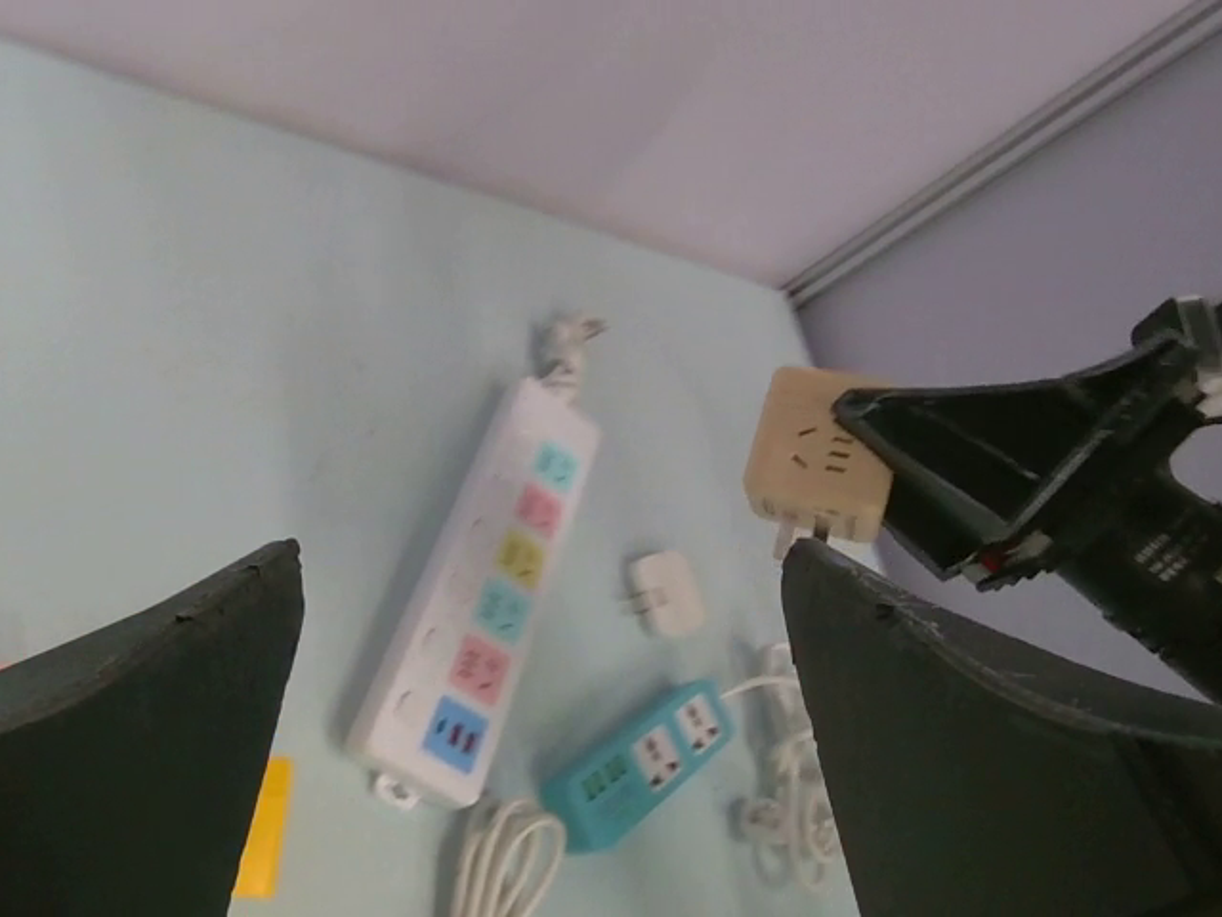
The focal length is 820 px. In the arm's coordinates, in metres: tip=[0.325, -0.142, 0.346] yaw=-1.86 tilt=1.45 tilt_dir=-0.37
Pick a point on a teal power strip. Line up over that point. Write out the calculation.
Teal power strip: pixel (606, 791)
Going straight down, the gripper lands at: (126, 807)
Offset right in the picture ≈ 0.269 m
Offset up in the picture ≈ 0.030 m
Picture right, in the arm's axes = (cos(yaw), sin(yaw)) = (cos(-1.86), sin(-1.86)) = (-0.285, -0.958)
Picture up, in the arm's axes = (-sin(yaw), cos(yaw)) = (0.958, -0.285)
Move = offset right × picture right + offset up × picture up = 0.269 × (-0.285, -0.958) + 0.030 × (0.958, -0.285) = (-0.048, -0.266) m
New position = tip + move = (0.325, -0.142) + (-0.048, -0.266) = (0.277, -0.408) m
Distance to move = √((-0.048)² + (-0.266)²) = 0.270 m
Lined up before the move (within 0.02 m)? 0.270 ≥ 0.02, so no
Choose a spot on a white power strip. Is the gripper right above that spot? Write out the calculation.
White power strip: pixel (426, 726)
Going straight down, the gripper lands at: (126, 807)
Offset right in the picture ≈ 0.139 m
Offset up in the picture ≈ 0.051 m
Picture right, in the arm's axes = (cos(yaw), sin(yaw)) = (cos(-1.86), sin(-1.86)) = (-0.285, -0.958)
Picture up, in the arm's axes = (-sin(yaw), cos(yaw)) = (0.958, -0.285)
Move = offset right × picture right + offset up × picture up = 0.139 × (-0.285, -0.958) + 0.051 × (0.958, -0.285) = (0.009, -0.148) m
New position = tip + move = (0.325, -0.142) + (0.009, -0.148) = (0.334, -0.290) m
Distance to move = √(0.009² + (-0.148)²) = 0.148 m
Lined up (within 0.02 m)? 0.148 ≥ 0.02, so no
